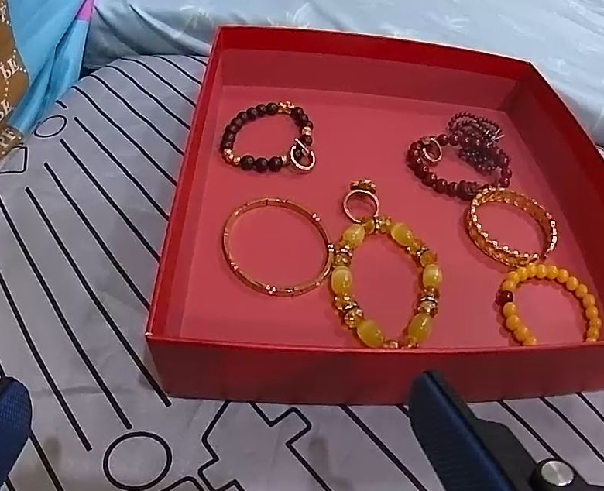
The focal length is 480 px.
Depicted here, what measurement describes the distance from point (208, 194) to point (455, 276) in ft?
0.456

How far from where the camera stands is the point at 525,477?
0.230 ft

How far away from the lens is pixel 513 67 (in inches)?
12.75

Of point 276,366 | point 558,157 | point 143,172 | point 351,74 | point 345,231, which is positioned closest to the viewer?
point 276,366

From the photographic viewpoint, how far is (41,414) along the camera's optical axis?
0.166 metres

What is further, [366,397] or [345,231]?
[345,231]

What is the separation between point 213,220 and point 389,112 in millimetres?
160

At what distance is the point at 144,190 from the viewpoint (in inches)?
10.07

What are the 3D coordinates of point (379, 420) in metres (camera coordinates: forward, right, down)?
(0.185, 0.033, 0.071)

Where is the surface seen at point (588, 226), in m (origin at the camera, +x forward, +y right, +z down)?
(0.258, 0.180, -0.011)

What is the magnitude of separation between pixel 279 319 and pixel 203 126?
0.370 ft

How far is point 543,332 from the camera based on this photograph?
0.720ft

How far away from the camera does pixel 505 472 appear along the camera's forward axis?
72 millimetres

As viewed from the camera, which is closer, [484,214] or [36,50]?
[484,214]

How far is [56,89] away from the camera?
335 mm

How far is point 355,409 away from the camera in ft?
0.614

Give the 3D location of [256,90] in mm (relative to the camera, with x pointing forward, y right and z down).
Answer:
(329, -30, -111)

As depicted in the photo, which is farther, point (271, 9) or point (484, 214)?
point (271, 9)

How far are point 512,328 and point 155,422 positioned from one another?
169 mm

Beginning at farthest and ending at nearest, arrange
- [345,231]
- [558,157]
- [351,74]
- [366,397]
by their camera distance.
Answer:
1. [351,74]
2. [558,157]
3. [345,231]
4. [366,397]

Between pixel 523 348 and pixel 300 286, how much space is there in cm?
10.5

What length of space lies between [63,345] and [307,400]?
0.108 metres

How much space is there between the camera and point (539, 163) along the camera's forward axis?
1.022 ft
